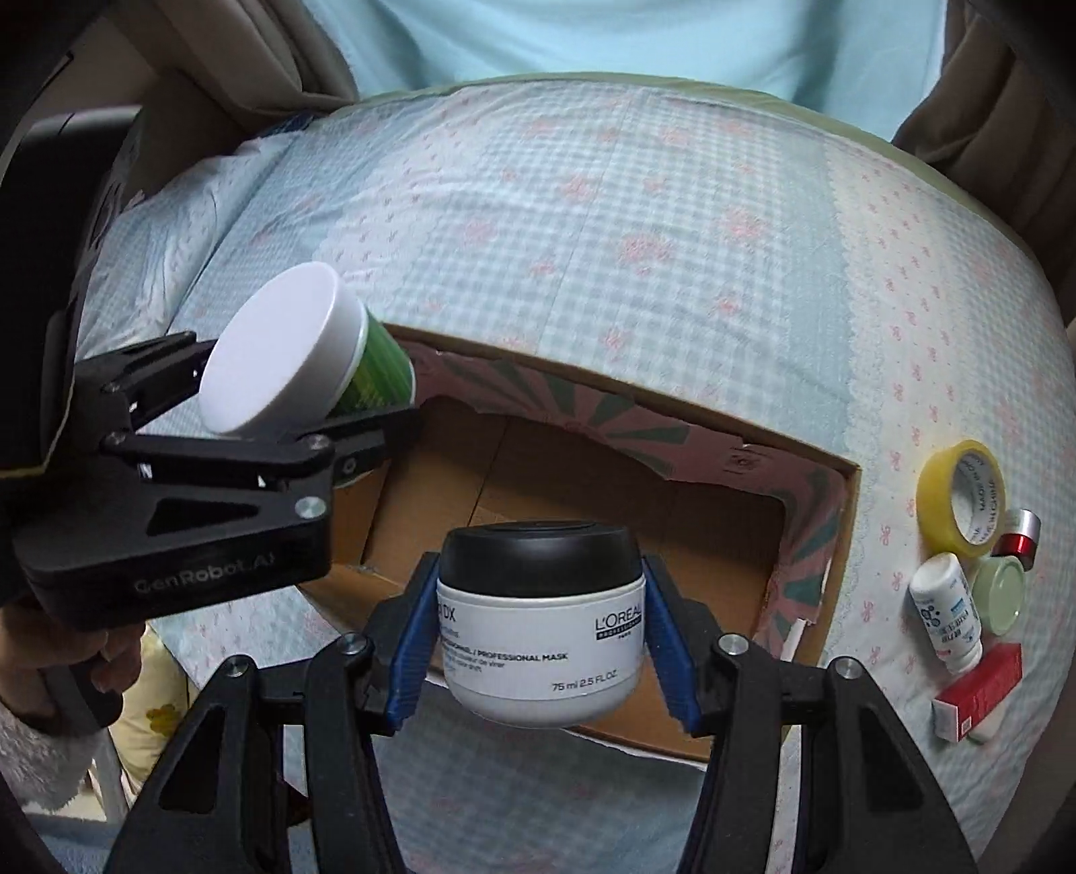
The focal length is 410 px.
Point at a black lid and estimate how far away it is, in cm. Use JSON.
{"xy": [510, 559], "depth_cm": 8.7}
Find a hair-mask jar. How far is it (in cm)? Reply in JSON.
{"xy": [539, 605], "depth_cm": 8.4}
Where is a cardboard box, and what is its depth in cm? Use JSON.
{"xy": [730, 544], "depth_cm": 26.4}
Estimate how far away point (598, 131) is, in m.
0.384
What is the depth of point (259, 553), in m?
0.073
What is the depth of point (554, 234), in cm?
35.6
